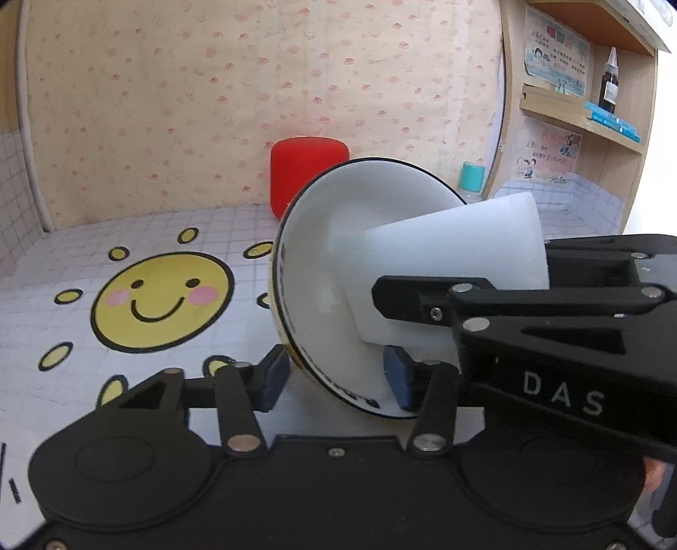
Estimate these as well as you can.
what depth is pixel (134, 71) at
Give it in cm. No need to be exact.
Somewhere near 21 centimeters.
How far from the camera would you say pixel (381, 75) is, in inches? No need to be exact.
That's 11 inches.
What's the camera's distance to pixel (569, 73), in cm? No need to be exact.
About 26 centimeters.
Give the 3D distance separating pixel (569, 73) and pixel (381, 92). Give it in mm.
Roughly 277 millimeters.
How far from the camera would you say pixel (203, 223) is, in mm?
It's 291 millimeters away.
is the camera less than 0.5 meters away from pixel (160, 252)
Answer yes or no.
yes
